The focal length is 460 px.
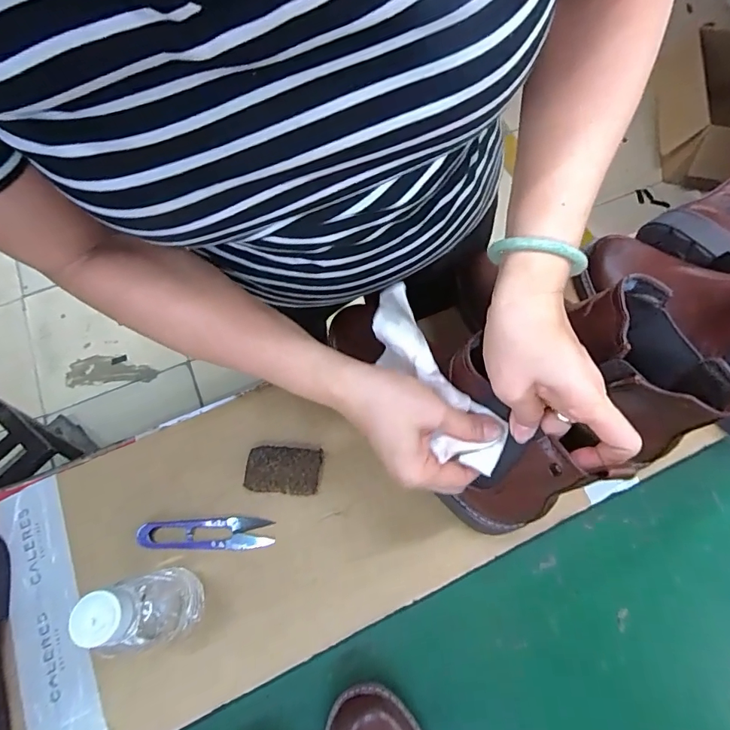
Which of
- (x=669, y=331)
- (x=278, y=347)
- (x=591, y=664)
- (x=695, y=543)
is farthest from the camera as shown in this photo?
(x=695, y=543)

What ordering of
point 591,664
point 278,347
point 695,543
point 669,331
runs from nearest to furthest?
1. point 278,347
2. point 669,331
3. point 591,664
4. point 695,543

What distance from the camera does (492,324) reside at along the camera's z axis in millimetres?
290

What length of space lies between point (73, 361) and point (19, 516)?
0.978 m

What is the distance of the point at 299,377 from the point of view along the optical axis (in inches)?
12.31

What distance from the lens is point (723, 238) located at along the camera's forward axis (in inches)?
18.44

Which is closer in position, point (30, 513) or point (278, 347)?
point (278, 347)

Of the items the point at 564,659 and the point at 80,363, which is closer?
the point at 564,659

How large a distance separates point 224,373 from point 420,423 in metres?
1.061

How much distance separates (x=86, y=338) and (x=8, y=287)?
0.311 m

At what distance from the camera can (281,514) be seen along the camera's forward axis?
0.438 metres

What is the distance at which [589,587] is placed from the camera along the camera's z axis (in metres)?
0.441

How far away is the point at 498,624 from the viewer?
43.2 centimetres

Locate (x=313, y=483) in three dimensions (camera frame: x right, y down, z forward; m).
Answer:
(-0.049, 0.113, 0.439)

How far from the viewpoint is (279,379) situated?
32.1 centimetres

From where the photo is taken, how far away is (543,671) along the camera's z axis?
410 mm

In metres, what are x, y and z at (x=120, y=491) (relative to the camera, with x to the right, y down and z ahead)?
(-0.238, 0.123, 0.450)

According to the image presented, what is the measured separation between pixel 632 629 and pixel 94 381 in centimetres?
128.3

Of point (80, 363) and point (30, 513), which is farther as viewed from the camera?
point (80, 363)

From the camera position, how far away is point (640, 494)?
47.9 centimetres

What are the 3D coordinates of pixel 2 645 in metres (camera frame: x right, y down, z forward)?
(-0.301, 0.233, 0.383)

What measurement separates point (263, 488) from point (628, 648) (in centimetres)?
36.4

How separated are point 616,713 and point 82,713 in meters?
0.443
